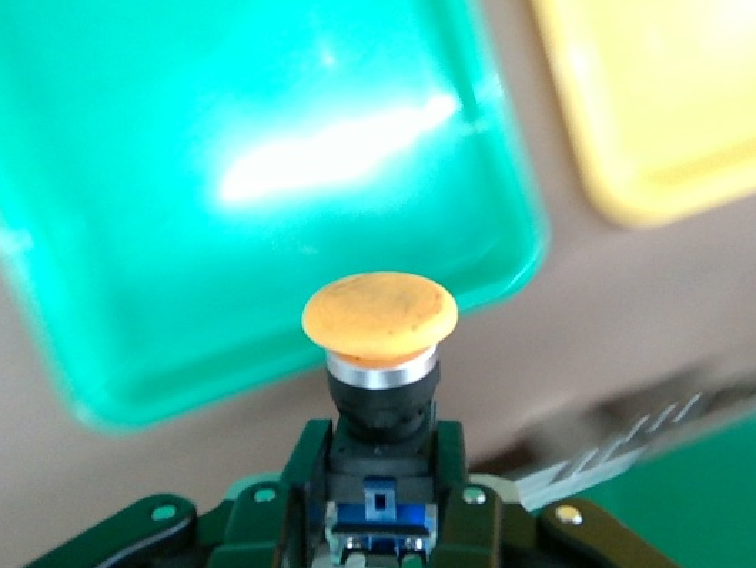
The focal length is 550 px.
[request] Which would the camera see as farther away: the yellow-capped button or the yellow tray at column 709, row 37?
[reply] The yellow tray
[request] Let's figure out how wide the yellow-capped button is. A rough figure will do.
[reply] Around 4 centimeters
